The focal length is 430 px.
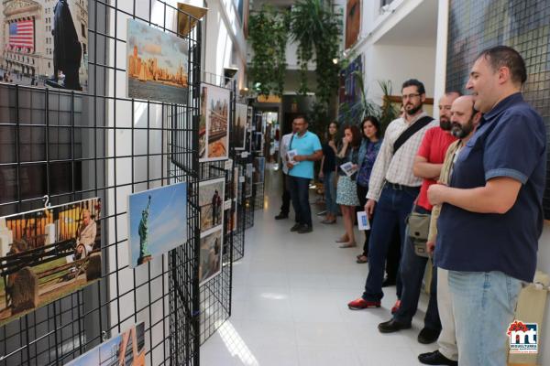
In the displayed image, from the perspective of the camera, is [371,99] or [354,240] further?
[371,99]

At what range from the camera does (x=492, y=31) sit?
9.36 feet

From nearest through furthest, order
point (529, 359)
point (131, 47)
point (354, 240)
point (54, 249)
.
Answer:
1. point (54, 249)
2. point (131, 47)
3. point (529, 359)
4. point (354, 240)

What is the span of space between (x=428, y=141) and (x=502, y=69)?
116cm

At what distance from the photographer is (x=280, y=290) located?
366 centimetres

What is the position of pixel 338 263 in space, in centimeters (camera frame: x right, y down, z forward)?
(66, 83, 451)

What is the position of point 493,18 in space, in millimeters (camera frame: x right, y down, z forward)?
(1430, -1076, 2842)

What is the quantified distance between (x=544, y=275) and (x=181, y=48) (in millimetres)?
2102

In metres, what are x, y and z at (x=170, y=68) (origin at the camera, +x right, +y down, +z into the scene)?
(-0.35, -0.39, 1.46)

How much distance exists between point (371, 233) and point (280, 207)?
4.24 metres

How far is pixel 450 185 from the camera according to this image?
1849 millimetres

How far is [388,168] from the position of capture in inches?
123

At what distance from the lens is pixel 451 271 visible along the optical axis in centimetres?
173

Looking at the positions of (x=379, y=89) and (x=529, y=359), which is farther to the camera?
(x=379, y=89)

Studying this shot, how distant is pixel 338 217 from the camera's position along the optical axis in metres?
6.99

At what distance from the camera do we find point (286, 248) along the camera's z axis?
5012 mm

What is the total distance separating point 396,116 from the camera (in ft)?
18.2

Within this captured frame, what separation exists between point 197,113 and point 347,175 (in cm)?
347

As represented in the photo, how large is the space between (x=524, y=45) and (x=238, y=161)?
295 cm

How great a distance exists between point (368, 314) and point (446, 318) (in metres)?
0.83

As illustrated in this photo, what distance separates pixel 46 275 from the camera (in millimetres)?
999

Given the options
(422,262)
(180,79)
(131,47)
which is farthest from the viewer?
(422,262)

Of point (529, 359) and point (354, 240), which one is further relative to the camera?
point (354, 240)
